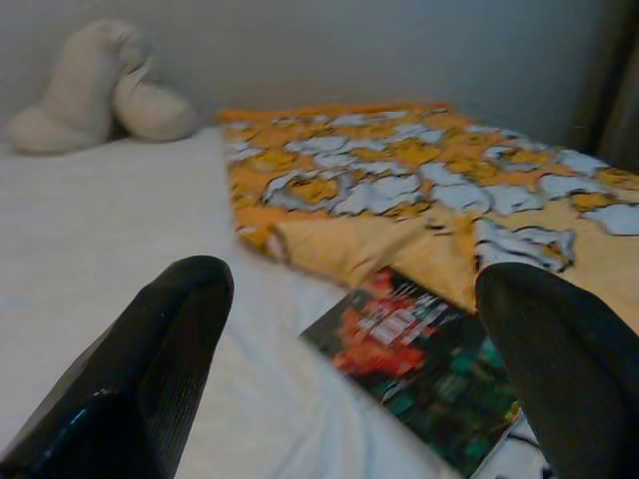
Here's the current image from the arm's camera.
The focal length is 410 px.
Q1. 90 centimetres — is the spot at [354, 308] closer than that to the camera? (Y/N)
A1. Y

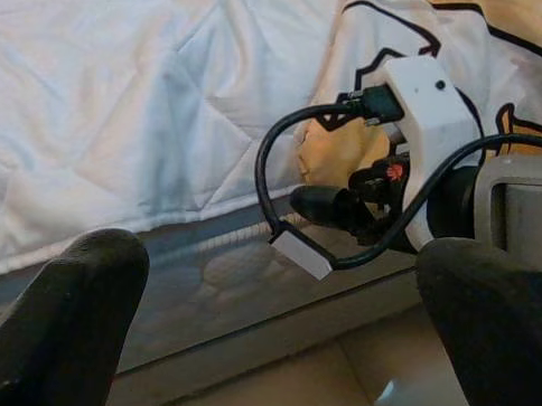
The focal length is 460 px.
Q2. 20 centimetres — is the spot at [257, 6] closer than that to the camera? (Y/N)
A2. N

